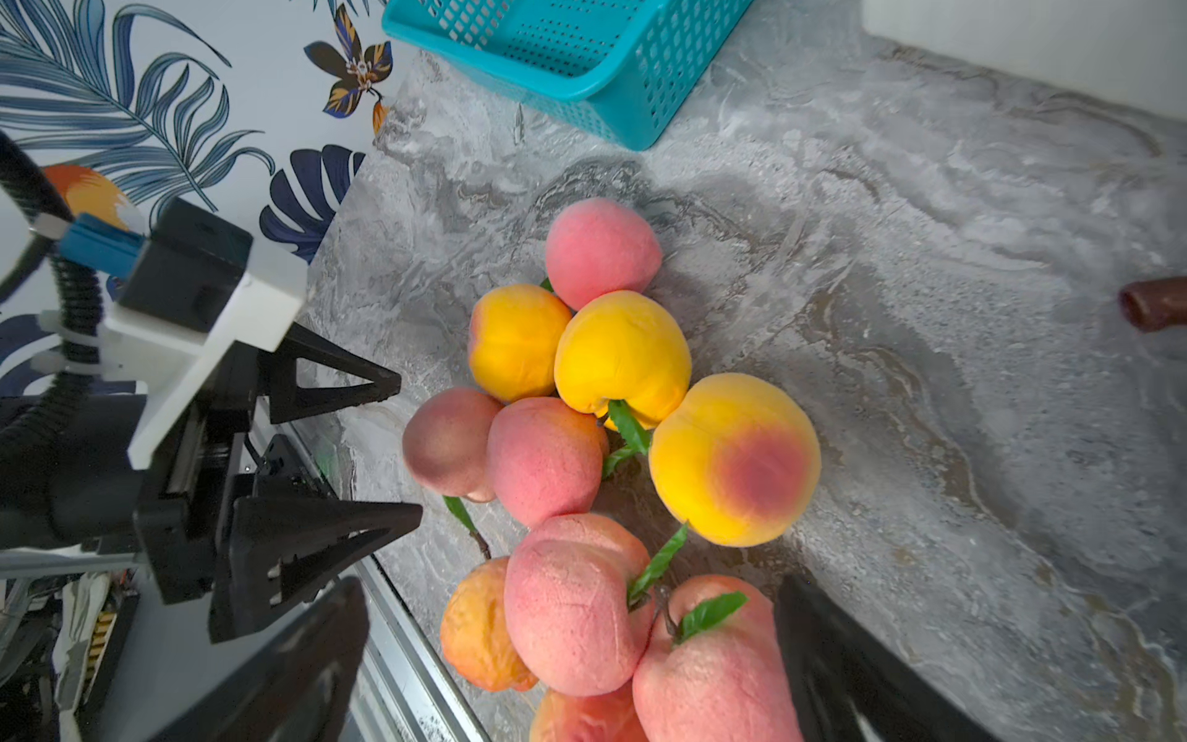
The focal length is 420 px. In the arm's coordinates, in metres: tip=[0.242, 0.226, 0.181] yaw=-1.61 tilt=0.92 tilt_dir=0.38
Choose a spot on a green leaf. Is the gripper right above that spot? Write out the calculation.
Green leaf: pixel (665, 554)
Going straight down, the gripper lands at: (721, 555)
Error right in the picture ≈ -0.014 m
Error up in the picture ≈ 0.002 m
Picture right, in the arm's axes = (cos(yaw), sin(yaw)) = (cos(-1.61), sin(-1.61)) = (-0.039, -0.999)
Picture up, in the arm's axes = (-sin(yaw), cos(yaw)) = (0.999, -0.039)
Move = error right × picture right + error up × picture up = -0.014 × (-0.039, -0.999) + 0.002 × (0.999, -0.039) = (0.003, 0.014) m
New position = tip + move = (0.242, 0.226) + (0.003, 0.014) = (0.245, 0.240) m
Length of the move = √(0.003² + 0.014²) = 0.014 m
Lined up (within 0.02 m)? 0.014 < 0.02, so yes
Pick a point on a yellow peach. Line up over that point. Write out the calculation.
Yellow peach: pixel (736, 446)
Going straight down, the gripper lands at: (721, 555)
Error right in the picture ≈ 0.025 m
Error up in the picture ≈ 0.045 m
Picture right, in the arm's axes = (cos(yaw), sin(yaw)) = (cos(-1.61), sin(-1.61)) = (-0.039, -0.999)
Picture up, in the arm's axes = (-sin(yaw), cos(yaw)) = (0.999, -0.039)
Move = error right × picture right + error up × picture up = 0.025 × (-0.039, -0.999) + 0.045 × (0.999, -0.039) = (0.044, -0.027) m
New position = tip + move = (0.242, 0.226) + (0.044, -0.027) = (0.286, 0.199) m
Length of the move = √(0.044² + (-0.027)²) = 0.052 m
Lined up before moving (within 0.02 m)? 0.052 ≥ 0.02, so no
